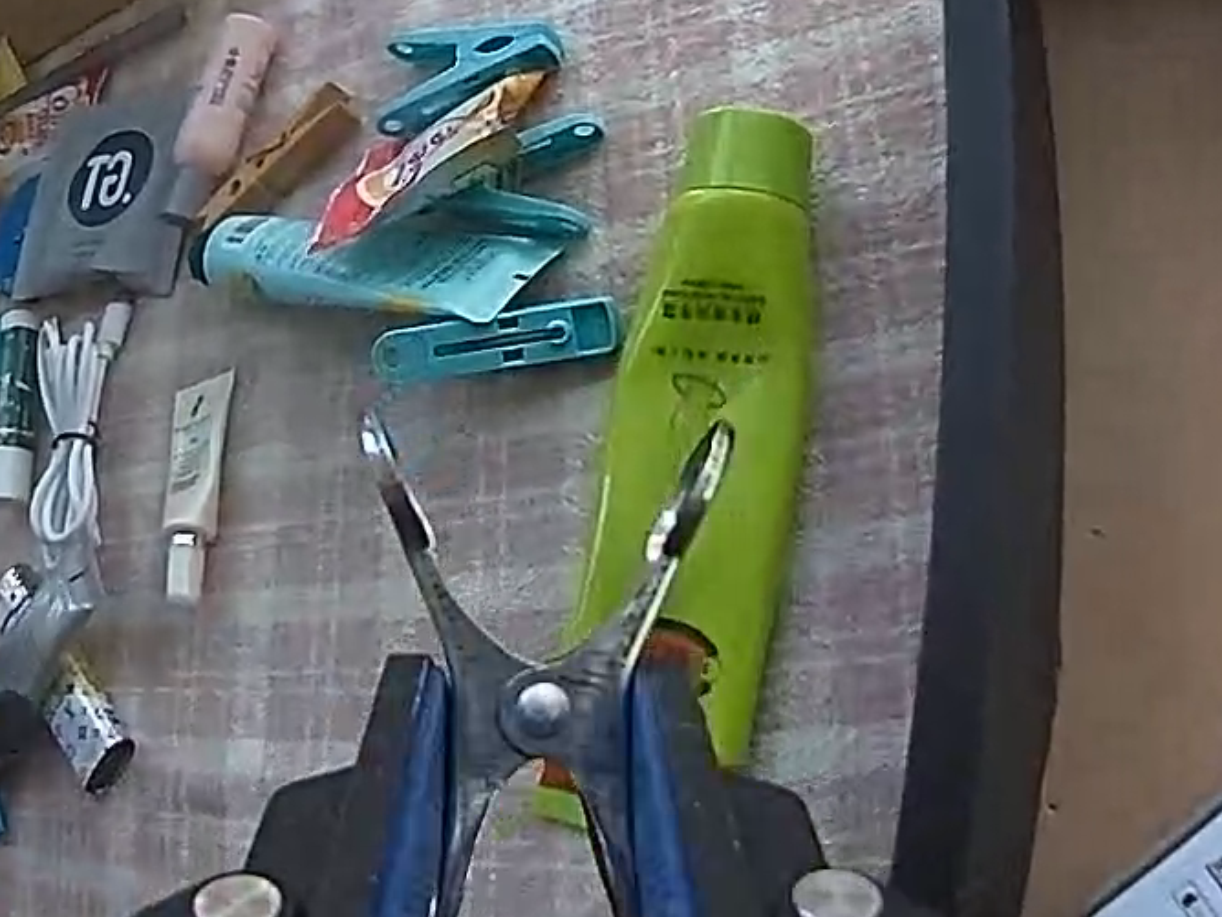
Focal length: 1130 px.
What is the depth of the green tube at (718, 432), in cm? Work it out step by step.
Physical span ≈ 4.2 cm
Opposite edges: (608, 415), (802, 446)
Span in pixels = √((802 − 608)² + (446 − 415)²) = 196 px
Depth = focal length × physical span / span in pixels = 1130 × 4.2 / 196 = 24.2 cm
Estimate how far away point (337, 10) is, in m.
0.344
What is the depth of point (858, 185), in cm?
23.9
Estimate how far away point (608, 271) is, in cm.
26.5
